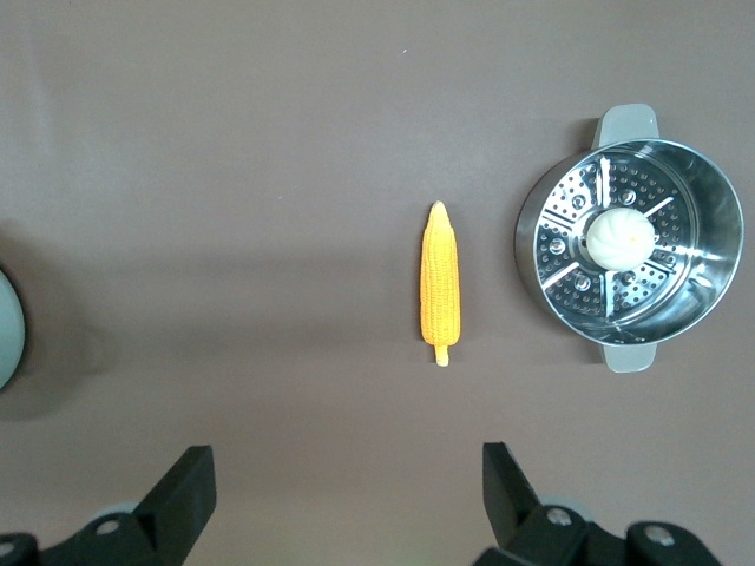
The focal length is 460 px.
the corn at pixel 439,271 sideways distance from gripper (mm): right: 87
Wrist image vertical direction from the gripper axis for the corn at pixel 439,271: up
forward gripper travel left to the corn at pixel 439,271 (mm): 404
